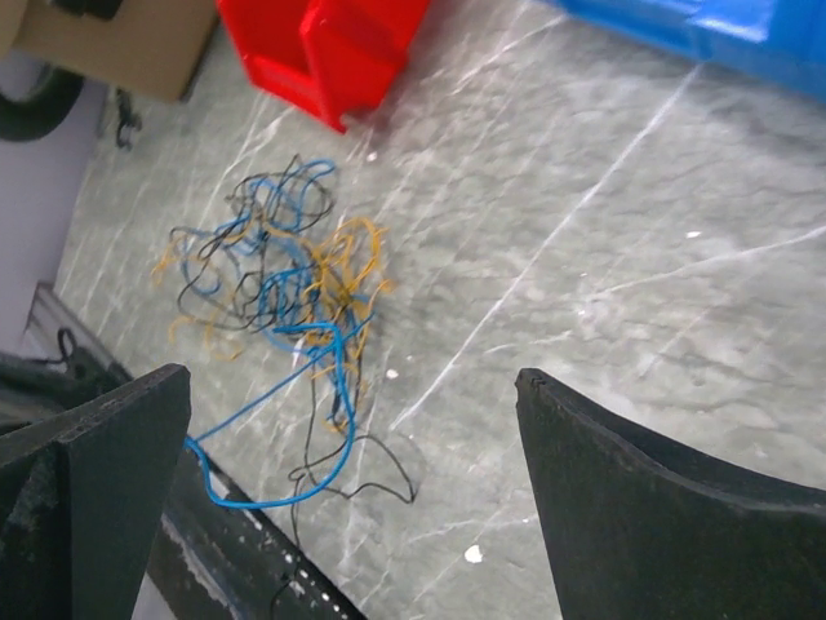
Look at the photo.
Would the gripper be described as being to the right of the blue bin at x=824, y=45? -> no
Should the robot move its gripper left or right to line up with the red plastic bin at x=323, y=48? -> left
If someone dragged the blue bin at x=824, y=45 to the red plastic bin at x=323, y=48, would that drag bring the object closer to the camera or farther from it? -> farther
